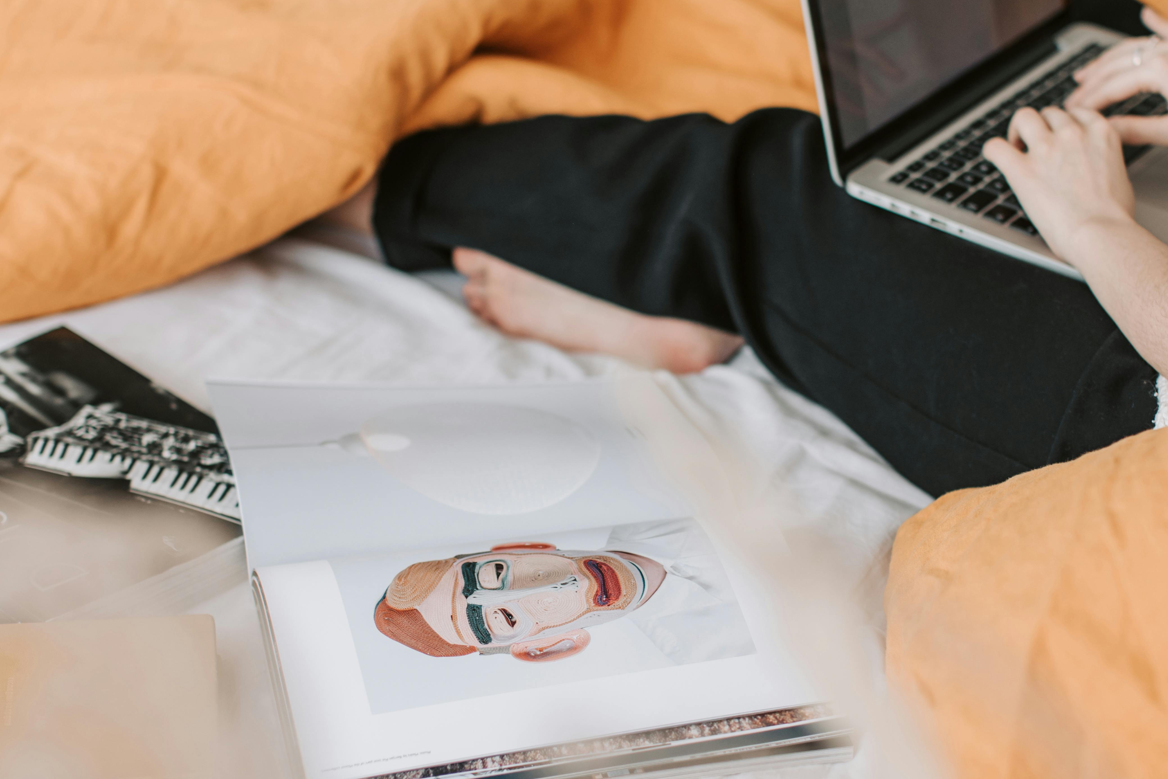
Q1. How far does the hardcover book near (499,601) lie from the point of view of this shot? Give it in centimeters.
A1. 81.3 cm

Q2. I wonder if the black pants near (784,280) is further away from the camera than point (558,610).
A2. yep

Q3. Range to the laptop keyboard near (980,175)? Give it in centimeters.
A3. 106.8 cm

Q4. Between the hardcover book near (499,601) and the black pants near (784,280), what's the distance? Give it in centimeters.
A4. 33.5 cm

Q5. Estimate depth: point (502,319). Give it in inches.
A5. 44.3 in

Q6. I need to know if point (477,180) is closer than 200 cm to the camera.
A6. yep

